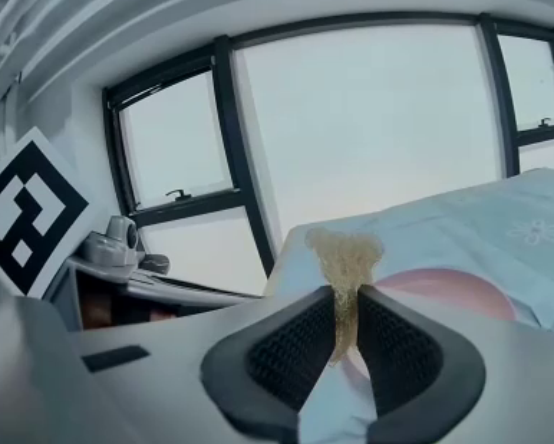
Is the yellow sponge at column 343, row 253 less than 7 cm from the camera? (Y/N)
N
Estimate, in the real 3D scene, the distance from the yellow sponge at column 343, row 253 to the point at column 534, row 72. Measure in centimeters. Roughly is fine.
201 cm
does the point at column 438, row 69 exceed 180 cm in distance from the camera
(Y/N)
N
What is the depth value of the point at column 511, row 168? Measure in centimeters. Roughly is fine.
80 cm
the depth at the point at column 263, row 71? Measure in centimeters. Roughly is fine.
108 cm
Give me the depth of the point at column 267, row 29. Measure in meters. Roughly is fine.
0.94 m
